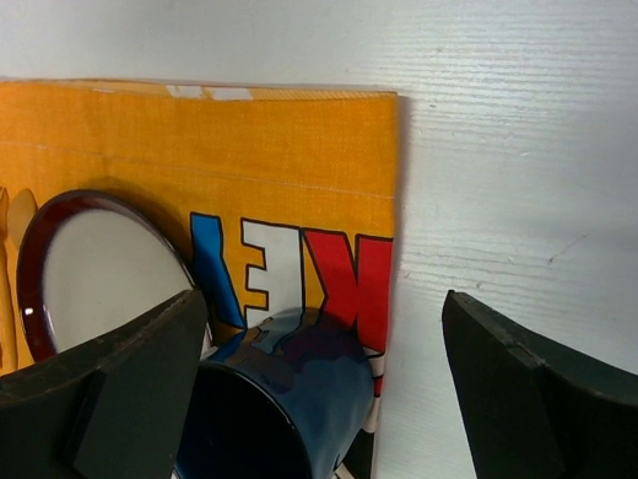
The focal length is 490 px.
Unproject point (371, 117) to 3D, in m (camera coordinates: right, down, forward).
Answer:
(0.025, -0.059, 0.232)

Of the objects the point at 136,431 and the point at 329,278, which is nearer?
the point at 136,431

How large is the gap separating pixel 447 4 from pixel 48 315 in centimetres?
37.2

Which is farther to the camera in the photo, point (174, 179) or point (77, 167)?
point (77, 167)

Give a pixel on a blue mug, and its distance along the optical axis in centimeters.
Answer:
[282, 420], 20.3 centimeters

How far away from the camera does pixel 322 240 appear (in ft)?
0.871

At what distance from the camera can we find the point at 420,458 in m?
0.275

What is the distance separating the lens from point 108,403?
0.086 metres

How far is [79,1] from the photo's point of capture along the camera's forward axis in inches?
12.67

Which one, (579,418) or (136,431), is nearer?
(579,418)

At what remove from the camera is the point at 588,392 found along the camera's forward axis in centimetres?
7.0

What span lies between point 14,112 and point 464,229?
1.138 ft

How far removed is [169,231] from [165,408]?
216 millimetres

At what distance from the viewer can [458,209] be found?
23.5 centimetres

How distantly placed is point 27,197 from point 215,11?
0.747ft

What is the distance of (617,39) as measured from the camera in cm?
19.1

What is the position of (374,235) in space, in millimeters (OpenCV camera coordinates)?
(29, -2, 249)

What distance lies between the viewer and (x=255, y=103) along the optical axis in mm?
267
